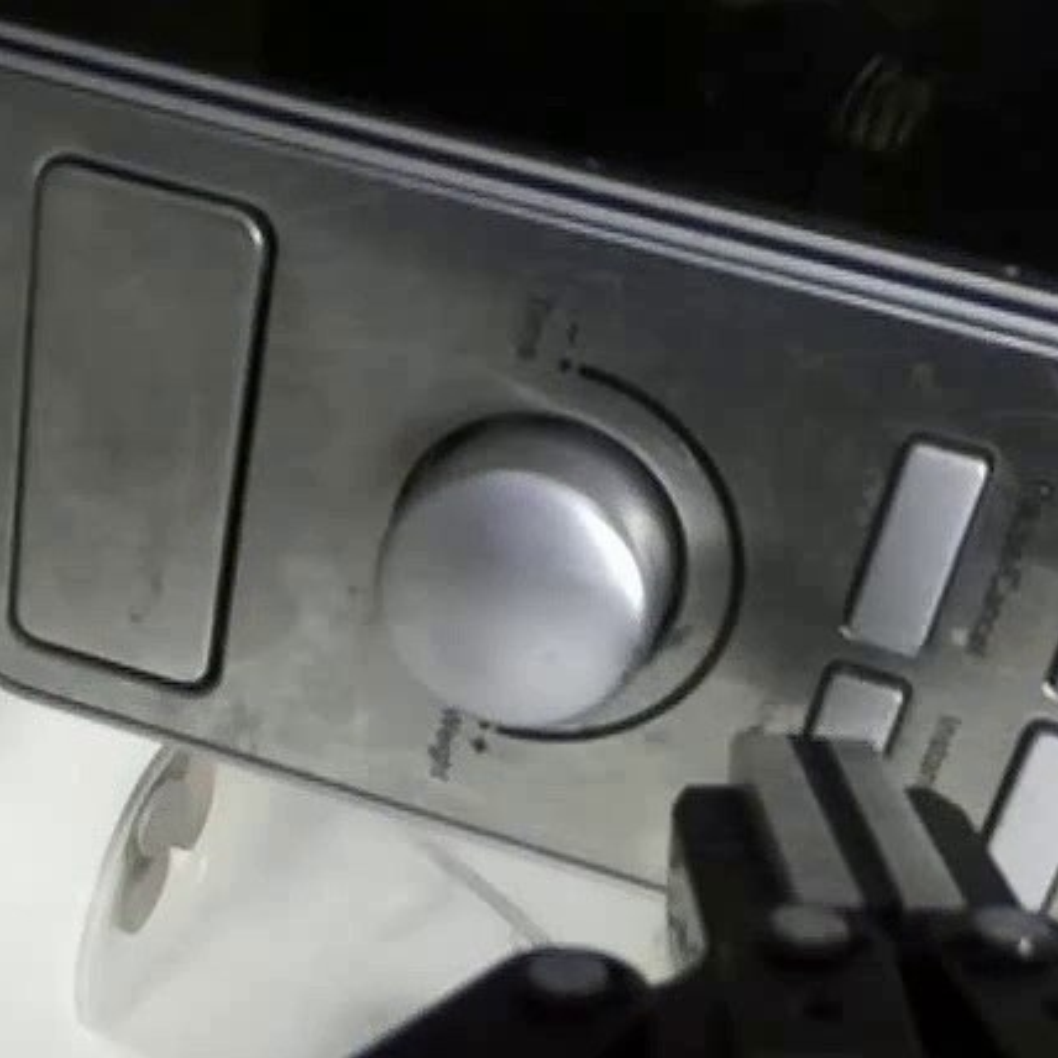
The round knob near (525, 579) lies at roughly 18 cm from the camera.
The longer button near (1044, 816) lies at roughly 19 cm from the camera.
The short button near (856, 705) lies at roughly 19 cm from the camera.
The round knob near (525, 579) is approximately 3 cm in width.
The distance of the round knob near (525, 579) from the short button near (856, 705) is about 4 cm.
